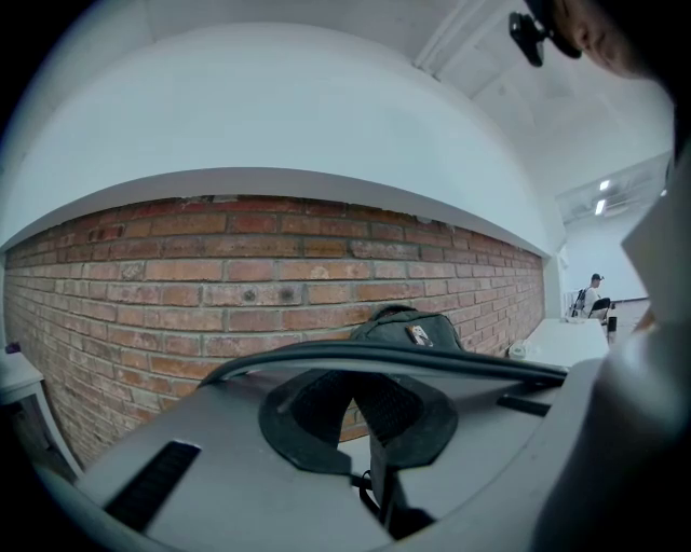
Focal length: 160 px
The spot at x=458, y=139 is farther from the camera than the spot at x=258, y=170 by 0.176m.
The camera is separated from the spot at x=319, y=132 by 0.261m.
In camera coordinates, the spot at x=492, y=233 has a depth of 0.574m.
Checking the spot at x=278, y=243 against the spot at x=463, y=280, the farther from the camera turns out to be the spot at x=463, y=280.
Taking depth into account, the spot at x=458, y=139 and the spot at x=278, y=243 are 0.712m apart.
The spot at x=319, y=132 lies at a distance from the spot at x=374, y=141 of about 0.122m.
From where the picture was taken, the spot at x=374, y=141 is about 0.298m away.
